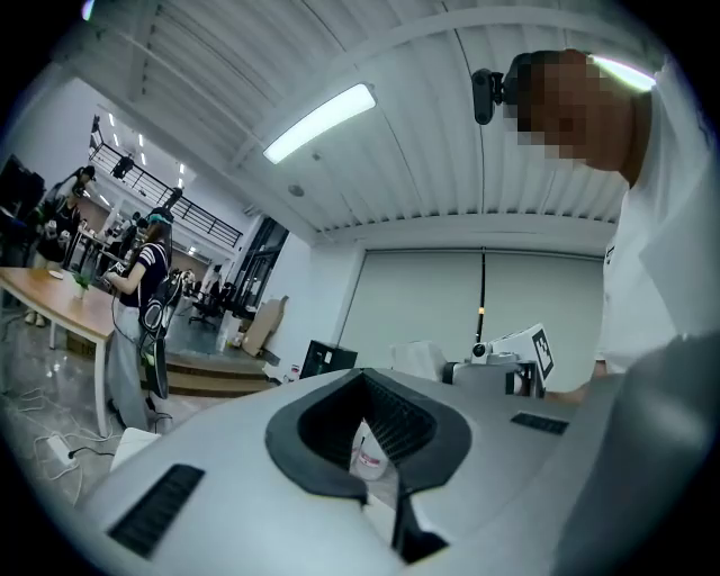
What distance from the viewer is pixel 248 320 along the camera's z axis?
3.411 metres

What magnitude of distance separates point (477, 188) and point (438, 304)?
4.721ft

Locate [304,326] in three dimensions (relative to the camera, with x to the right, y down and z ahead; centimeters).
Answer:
(-95.6, 68.9, 274.6)

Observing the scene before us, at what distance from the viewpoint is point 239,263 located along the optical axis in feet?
20.041

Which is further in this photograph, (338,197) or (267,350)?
(267,350)

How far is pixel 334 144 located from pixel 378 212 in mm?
1129

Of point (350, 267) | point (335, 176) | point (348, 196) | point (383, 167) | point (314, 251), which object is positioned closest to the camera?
point (383, 167)

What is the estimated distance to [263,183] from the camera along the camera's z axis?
2.224 m

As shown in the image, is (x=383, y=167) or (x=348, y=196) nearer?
(x=383, y=167)

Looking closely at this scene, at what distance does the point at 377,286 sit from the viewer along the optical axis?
256.5cm

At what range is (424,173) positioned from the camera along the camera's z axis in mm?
1569

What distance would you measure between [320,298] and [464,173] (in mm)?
2626

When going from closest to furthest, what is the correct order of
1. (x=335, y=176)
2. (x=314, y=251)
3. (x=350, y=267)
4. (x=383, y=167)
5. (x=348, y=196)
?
(x=383, y=167) < (x=335, y=176) < (x=348, y=196) < (x=350, y=267) < (x=314, y=251)

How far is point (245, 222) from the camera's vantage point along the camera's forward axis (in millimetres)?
6901

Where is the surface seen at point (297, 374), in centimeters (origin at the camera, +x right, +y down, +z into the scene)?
(-85.7, 119.3, 207.2)

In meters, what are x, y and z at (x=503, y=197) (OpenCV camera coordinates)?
(1.597, -0.997, 1.445)

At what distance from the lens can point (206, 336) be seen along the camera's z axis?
8.422 ft

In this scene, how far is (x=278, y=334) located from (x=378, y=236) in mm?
2534

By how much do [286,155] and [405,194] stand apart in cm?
141.1

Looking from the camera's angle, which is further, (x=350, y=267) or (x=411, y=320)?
(x=350, y=267)

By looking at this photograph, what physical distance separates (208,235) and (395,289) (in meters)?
8.083

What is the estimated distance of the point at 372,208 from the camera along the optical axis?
233.1 centimetres

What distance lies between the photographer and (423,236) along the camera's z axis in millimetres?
2172
